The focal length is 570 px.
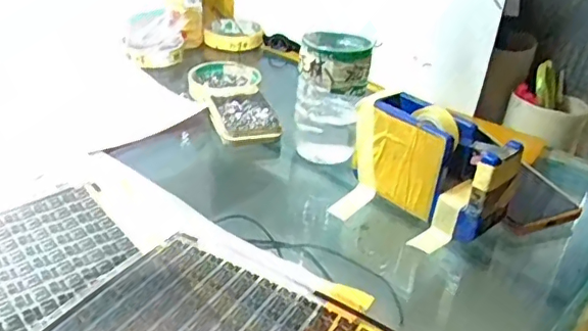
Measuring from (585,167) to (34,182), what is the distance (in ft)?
1.739

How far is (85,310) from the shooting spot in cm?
35.4

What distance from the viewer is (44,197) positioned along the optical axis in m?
0.463

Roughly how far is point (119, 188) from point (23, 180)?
8.4 cm

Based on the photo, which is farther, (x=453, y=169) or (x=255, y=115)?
(x=255, y=115)

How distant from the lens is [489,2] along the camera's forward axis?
623 mm

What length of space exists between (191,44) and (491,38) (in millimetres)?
421

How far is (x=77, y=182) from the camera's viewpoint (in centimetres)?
48.2

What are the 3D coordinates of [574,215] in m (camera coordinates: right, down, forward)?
(0.238, 0.042, 0.487)

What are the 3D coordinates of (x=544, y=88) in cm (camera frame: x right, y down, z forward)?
(28.9, -8.9, 66.3)

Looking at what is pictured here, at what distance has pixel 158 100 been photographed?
0.682 metres

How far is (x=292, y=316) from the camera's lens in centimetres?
36.9

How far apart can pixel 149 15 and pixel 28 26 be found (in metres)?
0.154

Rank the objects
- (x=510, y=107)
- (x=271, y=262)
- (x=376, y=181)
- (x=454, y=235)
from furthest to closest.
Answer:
1. (x=510, y=107)
2. (x=376, y=181)
3. (x=454, y=235)
4. (x=271, y=262)

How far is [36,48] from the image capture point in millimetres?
726

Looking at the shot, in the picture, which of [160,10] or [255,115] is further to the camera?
[160,10]

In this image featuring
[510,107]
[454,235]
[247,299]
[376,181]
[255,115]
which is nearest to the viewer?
[247,299]

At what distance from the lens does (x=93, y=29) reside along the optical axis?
757 mm

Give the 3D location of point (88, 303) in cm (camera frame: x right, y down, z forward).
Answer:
(-12.9, 8.7, 36.0)

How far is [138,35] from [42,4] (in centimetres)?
13.2

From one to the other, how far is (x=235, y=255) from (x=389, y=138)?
0.166 m

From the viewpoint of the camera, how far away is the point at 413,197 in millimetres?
482

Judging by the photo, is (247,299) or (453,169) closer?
(247,299)
